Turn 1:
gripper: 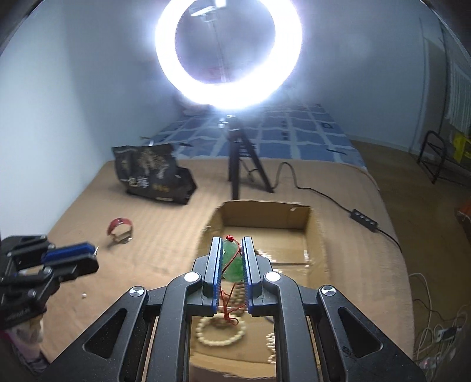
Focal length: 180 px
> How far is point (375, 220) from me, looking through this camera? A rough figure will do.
0.31 meters
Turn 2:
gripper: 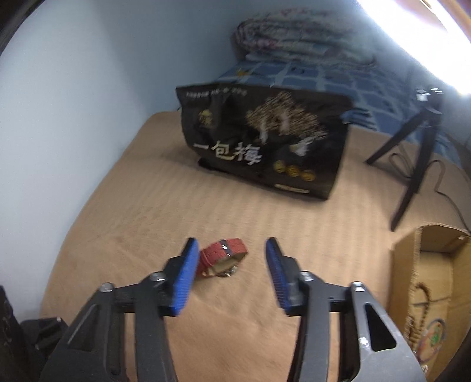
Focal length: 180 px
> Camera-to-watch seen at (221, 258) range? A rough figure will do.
0.17 meters
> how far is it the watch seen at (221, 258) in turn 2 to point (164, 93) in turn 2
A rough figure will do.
0.55 meters
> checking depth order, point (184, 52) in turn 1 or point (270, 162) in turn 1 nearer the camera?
point (184, 52) in turn 1
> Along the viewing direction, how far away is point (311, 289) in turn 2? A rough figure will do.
0.06 meters
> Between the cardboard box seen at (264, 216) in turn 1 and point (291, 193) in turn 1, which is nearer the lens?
the cardboard box seen at (264, 216) in turn 1
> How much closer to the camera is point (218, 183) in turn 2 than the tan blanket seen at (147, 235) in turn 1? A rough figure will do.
0.07 meters
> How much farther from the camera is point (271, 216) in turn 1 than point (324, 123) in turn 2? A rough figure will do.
0.16 meters
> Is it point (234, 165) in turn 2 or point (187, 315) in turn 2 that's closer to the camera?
point (187, 315) in turn 2
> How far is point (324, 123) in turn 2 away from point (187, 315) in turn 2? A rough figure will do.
0.27 meters
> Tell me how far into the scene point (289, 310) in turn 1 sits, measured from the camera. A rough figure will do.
0.06 meters
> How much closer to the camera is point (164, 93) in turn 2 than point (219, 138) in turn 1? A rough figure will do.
0.24 meters
